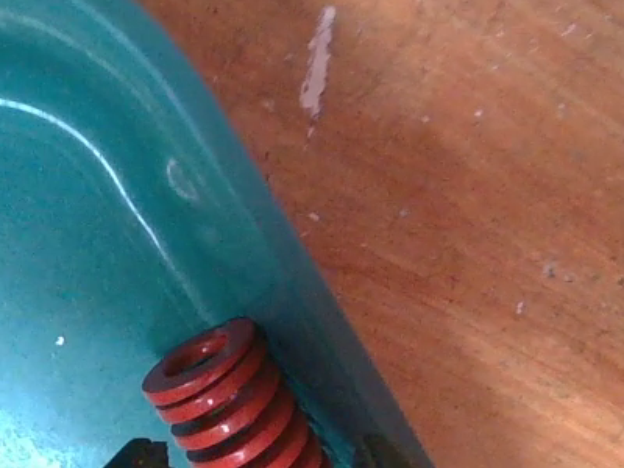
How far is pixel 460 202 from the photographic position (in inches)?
6.84

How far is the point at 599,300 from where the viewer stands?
0.630 ft

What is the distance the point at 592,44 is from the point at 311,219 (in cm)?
9.6

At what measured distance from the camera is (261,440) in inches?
5.06

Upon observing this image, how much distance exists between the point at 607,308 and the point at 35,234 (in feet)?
0.548

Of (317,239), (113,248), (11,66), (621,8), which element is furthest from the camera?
(621,8)

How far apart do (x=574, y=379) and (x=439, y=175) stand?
8.0 centimetres

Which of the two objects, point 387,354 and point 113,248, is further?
point 387,354

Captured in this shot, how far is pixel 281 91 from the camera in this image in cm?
15.5

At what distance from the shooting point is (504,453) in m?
0.188

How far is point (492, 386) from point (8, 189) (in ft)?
0.472

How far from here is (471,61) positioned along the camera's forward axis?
0.558 ft

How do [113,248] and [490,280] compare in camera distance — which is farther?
[490,280]

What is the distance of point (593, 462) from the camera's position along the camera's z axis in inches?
7.82

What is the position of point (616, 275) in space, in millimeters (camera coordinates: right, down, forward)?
(93, 13, 193)

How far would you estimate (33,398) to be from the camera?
5.51 inches

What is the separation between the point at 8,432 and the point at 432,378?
11.5 centimetres

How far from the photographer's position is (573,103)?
7.15 inches

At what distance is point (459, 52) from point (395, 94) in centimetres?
2.2

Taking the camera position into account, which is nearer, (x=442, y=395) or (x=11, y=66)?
(x=11, y=66)

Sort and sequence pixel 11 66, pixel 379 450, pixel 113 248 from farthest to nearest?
pixel 113 248 > pixel 11 66 > pixel 379 450

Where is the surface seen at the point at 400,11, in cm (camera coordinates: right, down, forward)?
(2.3, -5.8, 16.2)

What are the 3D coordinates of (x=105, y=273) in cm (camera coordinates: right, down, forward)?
(-5.0, 1.0, 14.2)
